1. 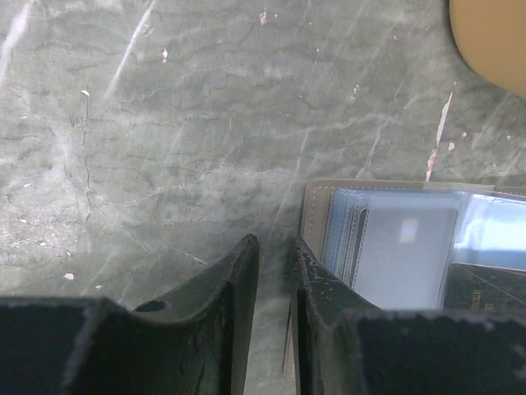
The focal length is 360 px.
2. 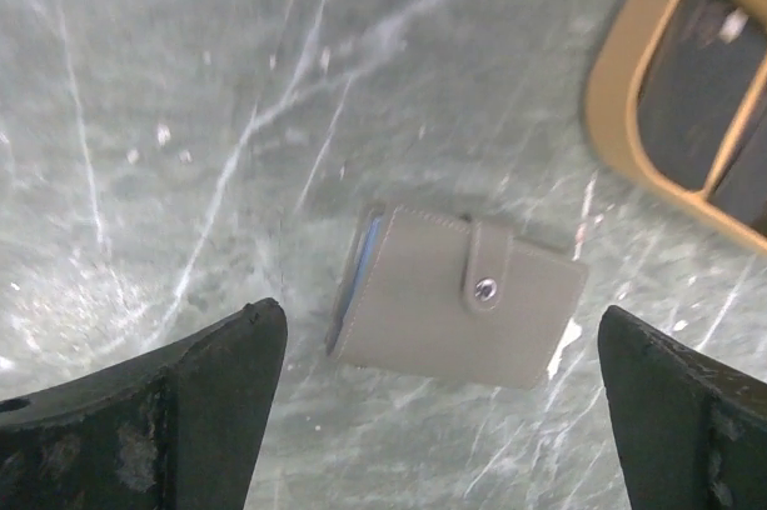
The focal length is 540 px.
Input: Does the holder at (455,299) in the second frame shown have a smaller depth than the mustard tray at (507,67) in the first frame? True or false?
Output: false
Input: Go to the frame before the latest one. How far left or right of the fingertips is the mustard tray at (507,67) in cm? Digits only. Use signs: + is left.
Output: -9.2
